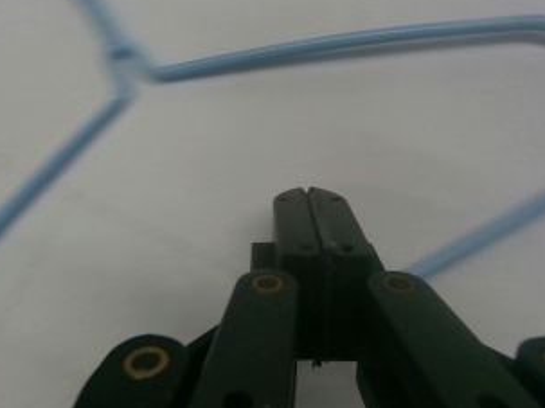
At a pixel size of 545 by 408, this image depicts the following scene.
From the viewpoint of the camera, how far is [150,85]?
15.9 cm

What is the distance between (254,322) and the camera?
0.207 ft

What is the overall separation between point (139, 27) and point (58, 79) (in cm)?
4.0

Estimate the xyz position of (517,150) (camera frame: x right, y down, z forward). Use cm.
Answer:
(9.4, -2.1, 15.0)

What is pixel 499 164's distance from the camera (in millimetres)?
149

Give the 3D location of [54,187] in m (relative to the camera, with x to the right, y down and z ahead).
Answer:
(-0.086, -0.006, 0.152)

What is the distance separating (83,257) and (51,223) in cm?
1.9

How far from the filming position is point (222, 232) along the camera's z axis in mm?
148

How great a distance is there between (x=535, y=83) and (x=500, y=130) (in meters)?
0.024

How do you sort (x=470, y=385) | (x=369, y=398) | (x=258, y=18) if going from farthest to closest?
1. (x=258, y=18)
2. (x=369, y=398)
3. (x=470, y=385)

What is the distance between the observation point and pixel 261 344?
5.8 centimetres

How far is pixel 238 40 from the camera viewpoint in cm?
16.0

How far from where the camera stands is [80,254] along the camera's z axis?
5.78 inches

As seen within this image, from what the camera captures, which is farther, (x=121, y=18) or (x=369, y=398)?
(x=121, y=18)

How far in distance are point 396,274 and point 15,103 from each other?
0.537 ft

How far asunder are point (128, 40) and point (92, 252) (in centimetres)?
8.9

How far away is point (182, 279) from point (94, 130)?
70mm

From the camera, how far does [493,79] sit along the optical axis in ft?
0.507

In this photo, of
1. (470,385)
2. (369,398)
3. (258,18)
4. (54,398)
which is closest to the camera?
(470,385)

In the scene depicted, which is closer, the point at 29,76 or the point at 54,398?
the point at 54,398

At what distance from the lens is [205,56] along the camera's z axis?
160 mm

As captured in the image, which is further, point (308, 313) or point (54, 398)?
point (54, 398)

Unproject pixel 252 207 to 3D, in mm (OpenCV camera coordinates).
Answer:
(-8, 1, 149)
